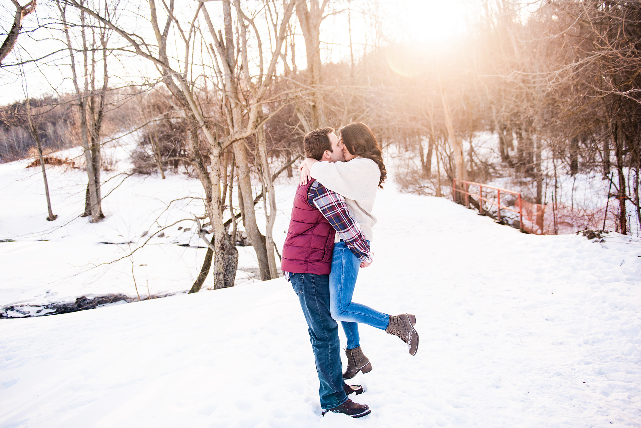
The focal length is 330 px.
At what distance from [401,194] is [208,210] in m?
11.9

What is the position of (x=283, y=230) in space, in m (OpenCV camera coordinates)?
(-1.72, 0.76, 15.31)

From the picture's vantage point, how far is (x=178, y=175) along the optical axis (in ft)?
76.5

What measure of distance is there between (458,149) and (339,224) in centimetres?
1309

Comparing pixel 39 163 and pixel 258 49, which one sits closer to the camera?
pixel 258 49

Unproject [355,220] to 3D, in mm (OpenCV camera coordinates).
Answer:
(231, 46, 2186)

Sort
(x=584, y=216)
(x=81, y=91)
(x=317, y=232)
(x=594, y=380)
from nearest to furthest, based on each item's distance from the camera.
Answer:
(x=317, y=232) → (x=594, y=380) → (x=81, y=91) → (x=584, y=216)

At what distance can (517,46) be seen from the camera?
15516 mm

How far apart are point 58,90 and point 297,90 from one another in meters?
3.92

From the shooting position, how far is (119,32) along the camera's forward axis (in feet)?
17.5

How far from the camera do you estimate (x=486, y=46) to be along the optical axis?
19.1m

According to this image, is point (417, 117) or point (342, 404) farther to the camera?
point (417, 117)

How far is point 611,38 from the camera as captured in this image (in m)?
7.31

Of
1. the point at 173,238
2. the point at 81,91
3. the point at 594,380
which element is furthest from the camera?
the point at 173,238

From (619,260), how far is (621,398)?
3108 millimetres

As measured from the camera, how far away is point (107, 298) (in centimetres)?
844

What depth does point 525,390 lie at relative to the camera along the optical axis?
248cm

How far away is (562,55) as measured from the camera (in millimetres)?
9273

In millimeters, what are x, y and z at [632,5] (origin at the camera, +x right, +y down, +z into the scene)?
(6290, -4198, 6598)

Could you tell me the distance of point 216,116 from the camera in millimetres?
10648

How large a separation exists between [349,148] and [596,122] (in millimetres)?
10374

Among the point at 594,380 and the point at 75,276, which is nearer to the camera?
the point at 594,380

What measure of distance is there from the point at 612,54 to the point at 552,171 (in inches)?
336
